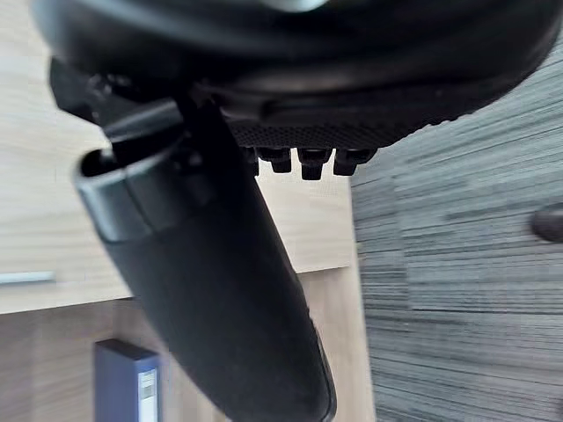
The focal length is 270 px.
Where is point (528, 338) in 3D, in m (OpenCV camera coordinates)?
(0.436, 0.224, 0.470)

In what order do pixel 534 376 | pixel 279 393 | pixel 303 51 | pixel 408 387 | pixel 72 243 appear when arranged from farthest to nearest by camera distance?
pixel 408 387
pixel 534 376
pixel 72 243
pixel 279 393
pixel 303 51

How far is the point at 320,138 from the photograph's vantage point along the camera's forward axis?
69mm

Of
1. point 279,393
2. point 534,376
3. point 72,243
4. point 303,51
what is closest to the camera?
point 303,51

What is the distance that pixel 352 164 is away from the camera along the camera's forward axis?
0.12 metres

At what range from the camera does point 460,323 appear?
0.54 m

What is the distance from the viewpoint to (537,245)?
0.47m

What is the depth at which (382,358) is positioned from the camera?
0.64 meters

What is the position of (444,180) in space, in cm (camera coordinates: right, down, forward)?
(33.5, -7.0, 56.3)

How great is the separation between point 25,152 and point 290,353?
0.31 meters

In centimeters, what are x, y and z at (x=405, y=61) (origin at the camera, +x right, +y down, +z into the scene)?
(1.9, -2.5, 4.3)

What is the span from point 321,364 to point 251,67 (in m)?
0.08

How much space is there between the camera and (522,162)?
0.48 metres

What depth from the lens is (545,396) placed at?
0.45 meters

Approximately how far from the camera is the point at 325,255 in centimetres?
63.6

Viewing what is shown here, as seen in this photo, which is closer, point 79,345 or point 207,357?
point 207,357

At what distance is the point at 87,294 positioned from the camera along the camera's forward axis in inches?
10.44

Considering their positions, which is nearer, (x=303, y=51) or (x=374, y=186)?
(x=303, y=51)

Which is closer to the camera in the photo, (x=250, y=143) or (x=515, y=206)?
(x=250, y=143)

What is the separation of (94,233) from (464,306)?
640mm

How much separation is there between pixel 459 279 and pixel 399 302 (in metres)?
0.14

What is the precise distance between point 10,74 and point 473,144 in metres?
0.70

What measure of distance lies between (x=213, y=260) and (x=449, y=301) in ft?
2.09
